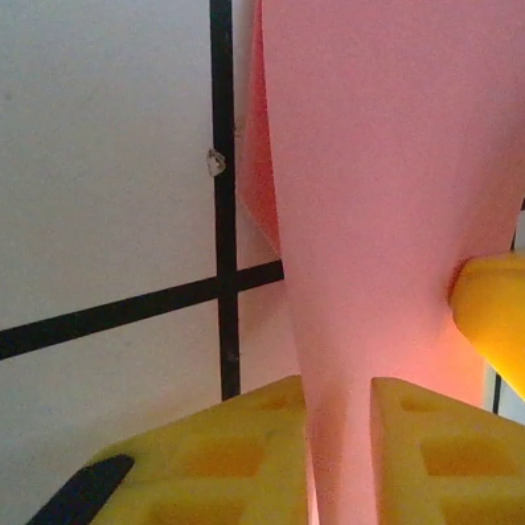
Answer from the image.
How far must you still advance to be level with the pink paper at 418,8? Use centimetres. Still 4.8 cm.
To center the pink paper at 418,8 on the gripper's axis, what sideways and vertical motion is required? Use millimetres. Move 16 mm to the right and 62 mm up.
